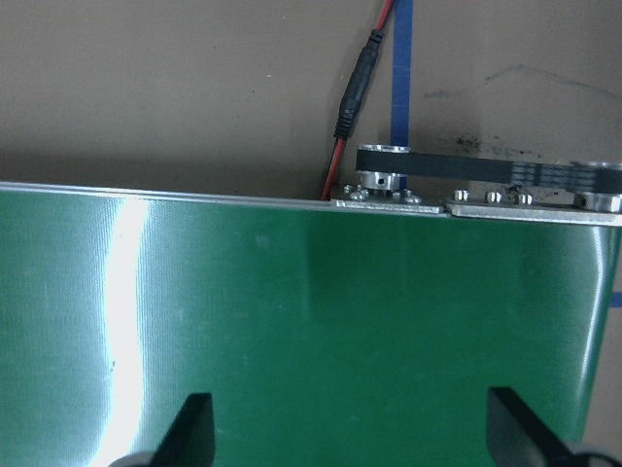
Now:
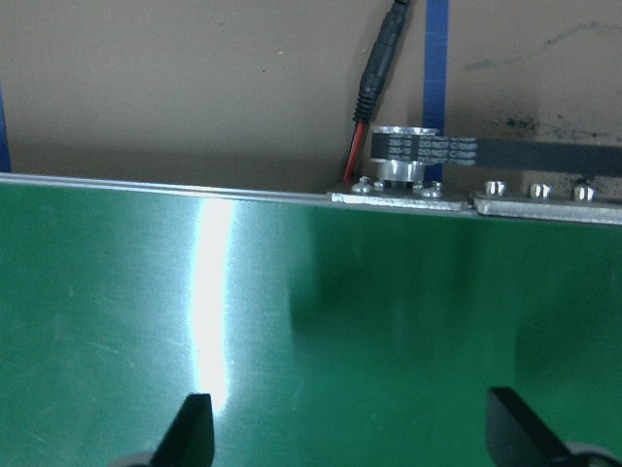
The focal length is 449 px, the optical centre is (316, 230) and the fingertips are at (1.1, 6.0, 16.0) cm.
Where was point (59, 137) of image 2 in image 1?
[46, 146]
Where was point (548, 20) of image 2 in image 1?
[487, 62]
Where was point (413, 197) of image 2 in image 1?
[400, 202]
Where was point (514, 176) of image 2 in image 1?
[462, 185]
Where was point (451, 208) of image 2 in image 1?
[431, 211]
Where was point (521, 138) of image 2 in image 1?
[468, 154]
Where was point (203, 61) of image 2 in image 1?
[197, 80]
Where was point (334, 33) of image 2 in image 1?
[318, 62]
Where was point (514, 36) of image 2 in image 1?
[462, 73]
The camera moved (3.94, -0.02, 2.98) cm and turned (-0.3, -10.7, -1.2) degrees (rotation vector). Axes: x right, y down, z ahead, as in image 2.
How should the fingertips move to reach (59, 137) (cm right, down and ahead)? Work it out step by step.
In image 1: (46, 146)
Lens distortion: small
With the camera's turn undone = (46, 146) rotated by (0.3, 10.7, 1.2) degrees = (151, 147)
Disparity in x = 151 − 59 = 92 px
Pixels from centre = 151 − 316 = -165 px
Depth = (focal length × move right − pixels from centre × move ahead) / disparity = (449 × 3.94 − (-165) × 2.98) / 92 = (1769.06 − (-491.7)) / 92 = 2260.76 / 92 = 24.6 cm
Right of the camera = (x − centre x) × depth / focal length = (59 − 316) × 24.6 / 449 = -14.1 cm
Down from the camera = (y − centre y) × depth / focal length = (137 − 230) × 24.6 / 449 = -5.1 cm
Offset = (right, down, depth) − fingertips = (-14.1, -5.1, 24.6) − (1.1, 6.0, 16.0) = (-15.2, -11.1, 8.6) cm
Between the fingers? no
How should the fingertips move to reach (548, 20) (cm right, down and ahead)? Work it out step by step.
In image 1: (487, 62)
Lens distortion: small
With the camera's turn undone = (487, 62) rotated by (0.3, 10.7, 1.2) degrees = (596, 48)
Disparity in x = 596 − 548 = 48 px
Pixels from centre = 596 − 316 = 280 px
Depth = (focal length × move right − pixels from centre × move ahead) / disparity = (449 × 3.94 − 280 × 2.98) / 48 = (1769.06 − 834.4) / 48 = 934.66 / 48 = 19.5 cm
Right of the camera = (x − centre x) × depth / focal length = (548 − 316) × 19.5 / 449 = 10.1 cm
Down from the camera = (y − centre y) × depth / focal length = (20 − 230) × 19.5 / 449 = -9.1 cm
Offset = (right, down, depth) − fingertips = (10.1, -9.1, 19.5) − (1.1, 6.0, 16.0) = (9.0, -15.1, 3.5) cm
Between the fingers? no
